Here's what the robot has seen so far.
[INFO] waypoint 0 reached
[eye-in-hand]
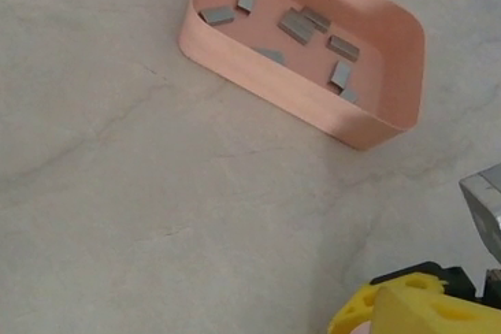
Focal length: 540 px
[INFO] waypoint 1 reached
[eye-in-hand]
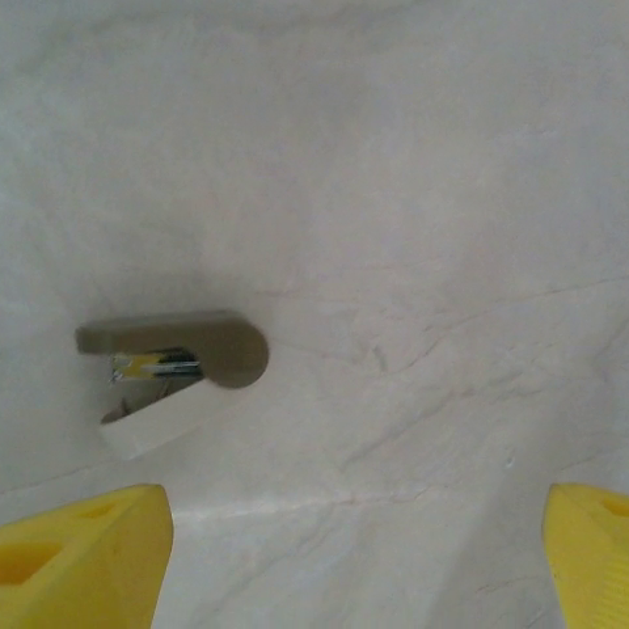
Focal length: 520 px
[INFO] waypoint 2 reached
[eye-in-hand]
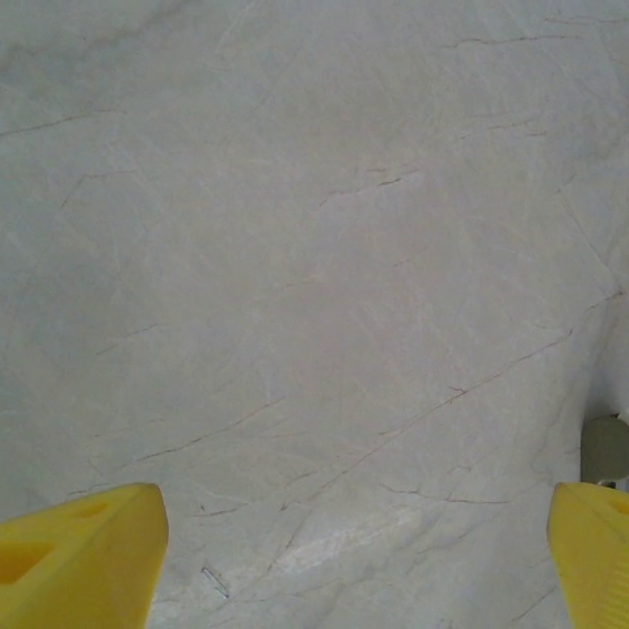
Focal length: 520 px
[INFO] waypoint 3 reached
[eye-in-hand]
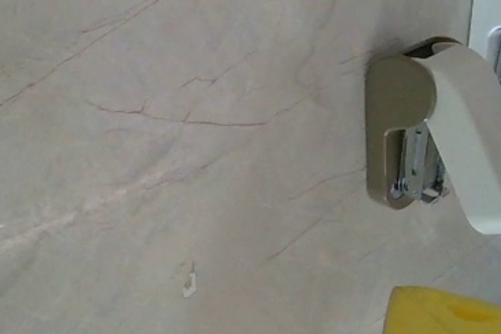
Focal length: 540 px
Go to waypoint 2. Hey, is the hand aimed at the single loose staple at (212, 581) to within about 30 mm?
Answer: no
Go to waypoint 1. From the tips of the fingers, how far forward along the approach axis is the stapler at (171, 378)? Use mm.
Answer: 91 mm
